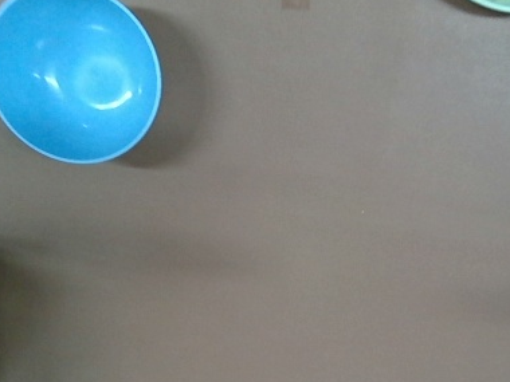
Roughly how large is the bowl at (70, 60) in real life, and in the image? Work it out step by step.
True span ≈ 13.2 cm
Edges: (13, 130), (130, 12)
Span in pixels = sqrt((130 - 13)^2 + (130 - 12)^2) = 166 px
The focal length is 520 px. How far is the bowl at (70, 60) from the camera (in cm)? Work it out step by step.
Depth = focal length * true span / span in pixels = 520 * 13.2 / 166 = 41.3 cm
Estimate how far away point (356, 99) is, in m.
0.463
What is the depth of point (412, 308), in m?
0.523
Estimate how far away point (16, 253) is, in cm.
49.6
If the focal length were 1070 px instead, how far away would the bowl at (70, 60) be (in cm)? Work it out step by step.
Depth = focal length * true span / span in pixels = 1070 * 13.2 / 166 = 85.1 cm
